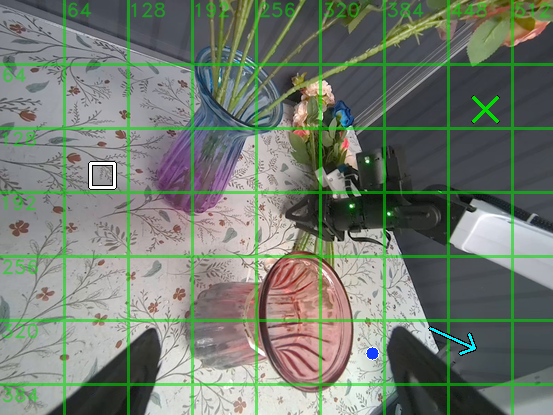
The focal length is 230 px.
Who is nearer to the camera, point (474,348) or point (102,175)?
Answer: Point (102,175).
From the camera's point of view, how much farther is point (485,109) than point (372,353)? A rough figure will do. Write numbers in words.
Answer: Eleven centimetres.
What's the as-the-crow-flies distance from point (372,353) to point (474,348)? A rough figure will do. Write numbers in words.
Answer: Thirty-five centimetres.
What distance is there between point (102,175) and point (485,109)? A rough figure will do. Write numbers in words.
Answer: Eighty-seven centimetres.
